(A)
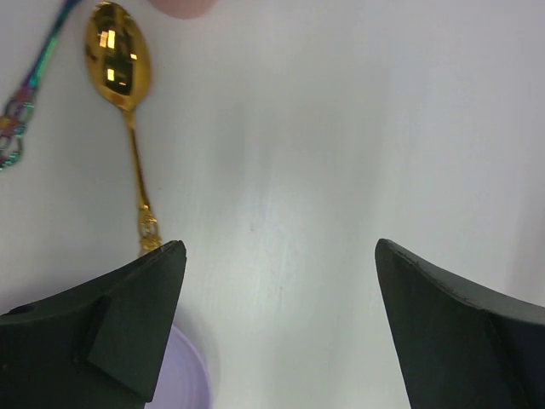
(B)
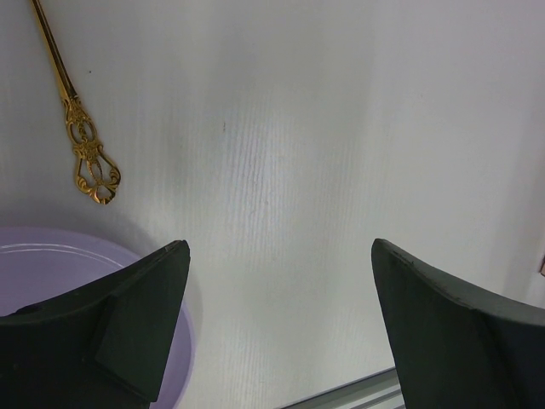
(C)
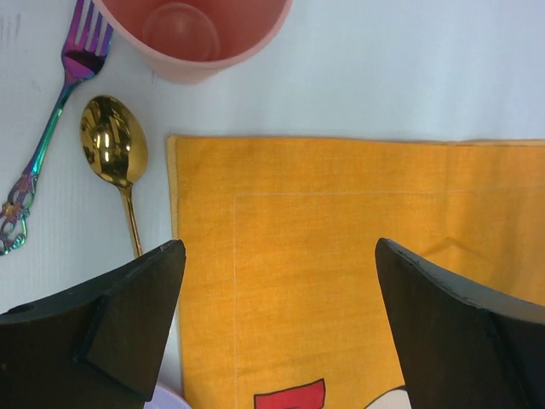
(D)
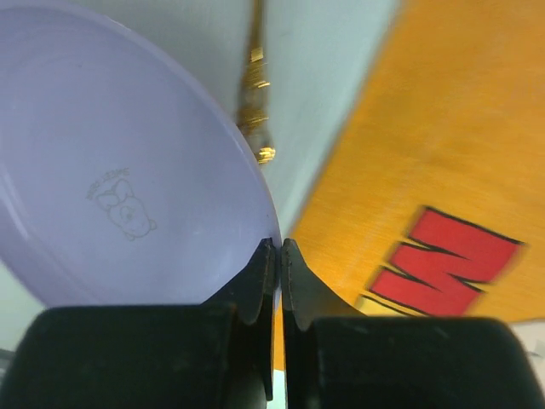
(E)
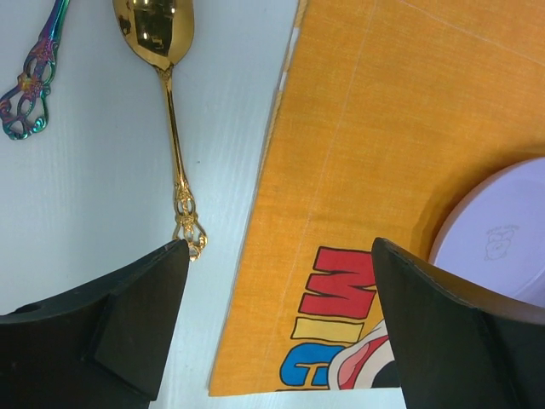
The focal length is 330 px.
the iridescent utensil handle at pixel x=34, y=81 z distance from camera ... 193mm
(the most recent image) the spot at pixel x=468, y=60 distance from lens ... 256mm
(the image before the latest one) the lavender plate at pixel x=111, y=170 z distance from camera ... 186mm
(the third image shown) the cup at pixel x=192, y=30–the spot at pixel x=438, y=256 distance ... 319mm
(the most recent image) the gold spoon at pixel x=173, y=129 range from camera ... 222mm
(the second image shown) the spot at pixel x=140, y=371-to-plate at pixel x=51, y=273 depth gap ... 106mm
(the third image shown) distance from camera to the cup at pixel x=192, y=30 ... 250mm
